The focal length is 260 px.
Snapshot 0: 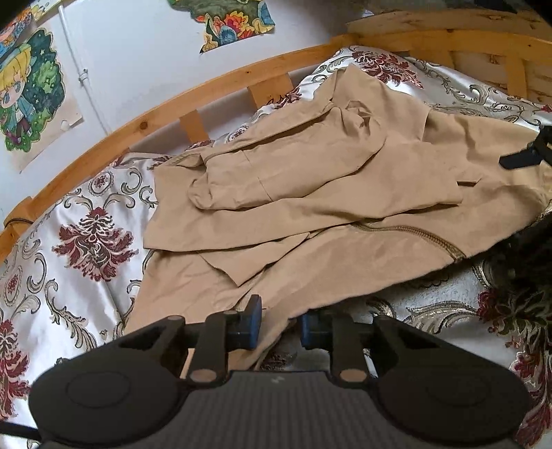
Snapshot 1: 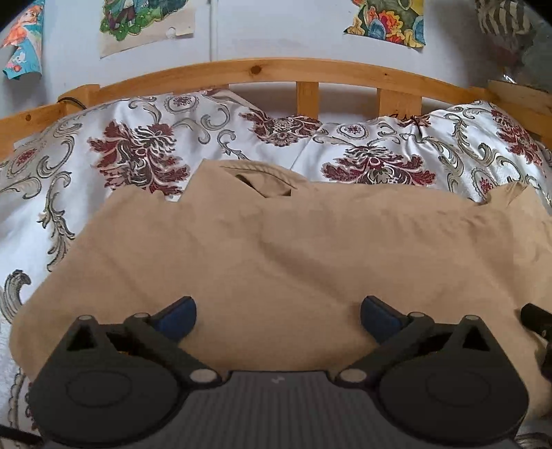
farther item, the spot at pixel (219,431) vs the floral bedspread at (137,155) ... the floral bedspread at (137,155)
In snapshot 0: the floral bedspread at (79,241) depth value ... 0.315 m
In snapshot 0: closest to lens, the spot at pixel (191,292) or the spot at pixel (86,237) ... the spot at pixel (191,292)
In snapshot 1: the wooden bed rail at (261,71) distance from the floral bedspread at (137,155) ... 0.319 m
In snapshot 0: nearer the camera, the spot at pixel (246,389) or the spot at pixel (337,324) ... the spot at pixel (246,389)
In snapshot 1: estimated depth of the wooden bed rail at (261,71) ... 0.443 m
